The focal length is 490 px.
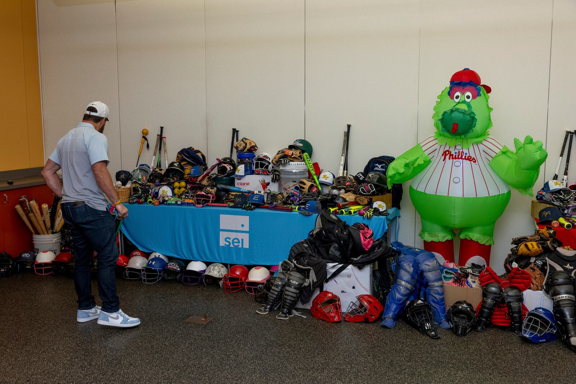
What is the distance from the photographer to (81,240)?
11.4 ft

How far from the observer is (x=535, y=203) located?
4.30 m

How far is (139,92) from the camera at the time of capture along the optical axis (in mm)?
5887

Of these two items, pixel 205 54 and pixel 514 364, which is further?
pixel 205 54

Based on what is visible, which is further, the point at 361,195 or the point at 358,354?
the point at 361,195

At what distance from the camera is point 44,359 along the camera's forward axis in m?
3.10

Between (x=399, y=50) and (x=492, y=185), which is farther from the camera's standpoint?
(x=399, y=50)

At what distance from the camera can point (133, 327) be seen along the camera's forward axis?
3.58 m

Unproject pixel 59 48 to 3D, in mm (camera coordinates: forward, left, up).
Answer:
(6199, 2910, 1828)

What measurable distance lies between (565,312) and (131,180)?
424cm

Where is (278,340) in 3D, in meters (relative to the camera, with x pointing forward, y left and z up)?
(3.36, 0.06, -1.03)

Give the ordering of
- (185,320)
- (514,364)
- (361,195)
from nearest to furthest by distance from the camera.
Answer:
(514,364), (185,320), (361,195)

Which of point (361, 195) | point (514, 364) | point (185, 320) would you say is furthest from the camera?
point (361, 195)

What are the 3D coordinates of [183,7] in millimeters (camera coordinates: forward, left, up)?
(5625, 1215, 2138)

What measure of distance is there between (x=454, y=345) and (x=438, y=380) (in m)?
0.53

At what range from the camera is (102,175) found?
329 cm

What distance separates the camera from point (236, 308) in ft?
13.1

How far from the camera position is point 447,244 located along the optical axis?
170 inches

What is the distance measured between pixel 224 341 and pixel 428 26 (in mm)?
3508

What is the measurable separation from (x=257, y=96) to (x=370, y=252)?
95.6 inches

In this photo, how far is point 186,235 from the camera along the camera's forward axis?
190 inches

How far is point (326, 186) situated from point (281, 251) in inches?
34.5

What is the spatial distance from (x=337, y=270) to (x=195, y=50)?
325 cm
